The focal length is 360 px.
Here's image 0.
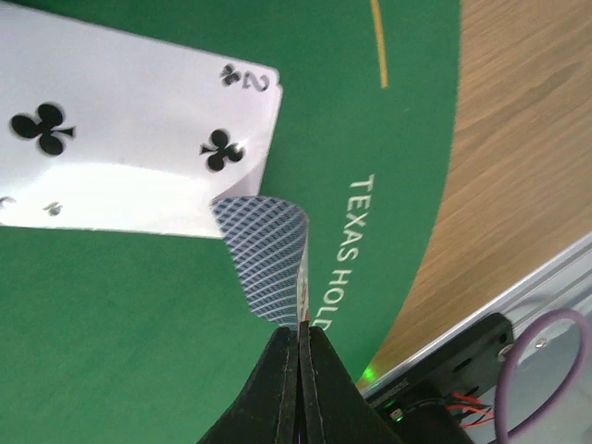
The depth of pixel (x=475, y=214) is 19.7 centimeters.
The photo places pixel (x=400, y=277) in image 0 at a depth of 19.5 centimeters.
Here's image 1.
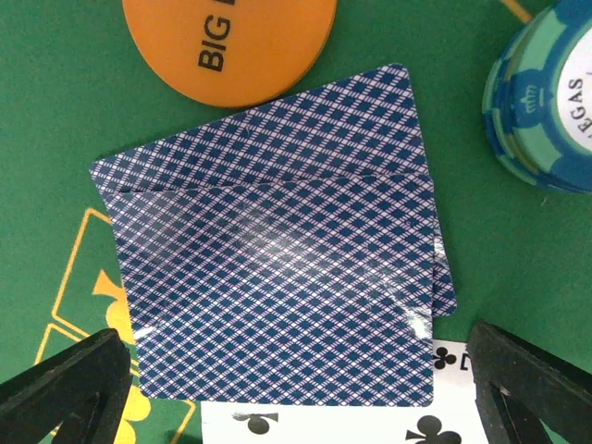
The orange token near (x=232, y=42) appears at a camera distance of 8.0 centimeters.
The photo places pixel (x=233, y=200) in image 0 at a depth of 13.0 centimeters.
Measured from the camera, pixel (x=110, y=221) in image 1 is 10.3 centimeters away.
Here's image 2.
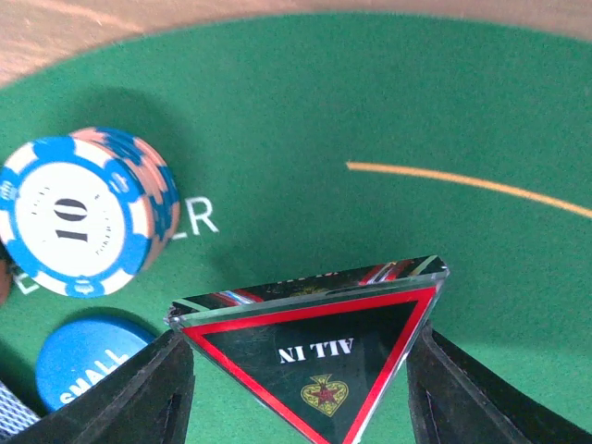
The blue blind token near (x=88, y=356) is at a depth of 11.1 centimeters.
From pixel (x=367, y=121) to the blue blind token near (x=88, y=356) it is 10.8 centimeters.
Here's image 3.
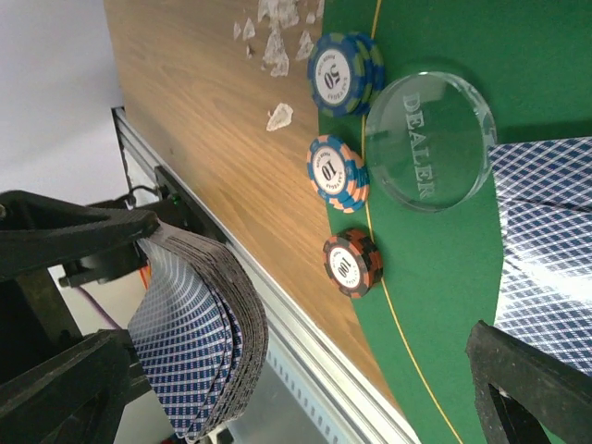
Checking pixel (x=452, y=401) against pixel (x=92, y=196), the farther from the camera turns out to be pixel (x=92, y=196).
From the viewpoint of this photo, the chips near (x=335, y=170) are 20.2 centimeters away.
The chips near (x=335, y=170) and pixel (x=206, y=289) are 11.8 centimeters apart.
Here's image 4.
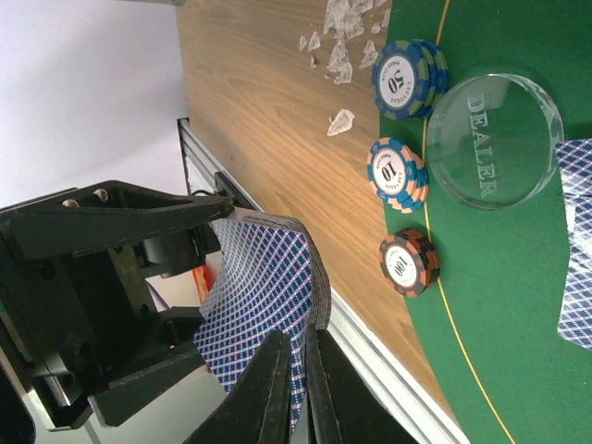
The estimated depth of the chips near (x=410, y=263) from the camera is 21.4 centimeters.
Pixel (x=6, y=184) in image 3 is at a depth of 59.2 centimeters.
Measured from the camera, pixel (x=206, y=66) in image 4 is 48.9 centimeters away.
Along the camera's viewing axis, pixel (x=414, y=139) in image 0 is 15.9 centimeters out.
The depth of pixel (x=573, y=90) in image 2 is 8.3 centimeters.
